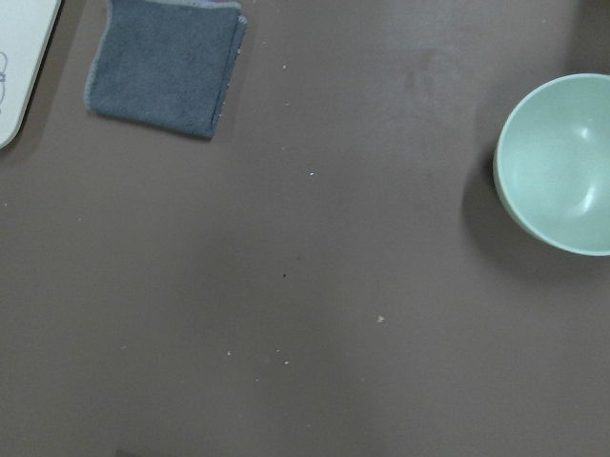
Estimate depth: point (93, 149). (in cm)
That's 41 cm.
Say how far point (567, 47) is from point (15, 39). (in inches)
~20 in
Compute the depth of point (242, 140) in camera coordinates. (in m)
I'd say 0.40 m.
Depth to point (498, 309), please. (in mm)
Depth: 363 mm.
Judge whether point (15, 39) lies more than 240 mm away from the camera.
Yes
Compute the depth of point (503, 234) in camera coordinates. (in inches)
Estimated at 15 in.
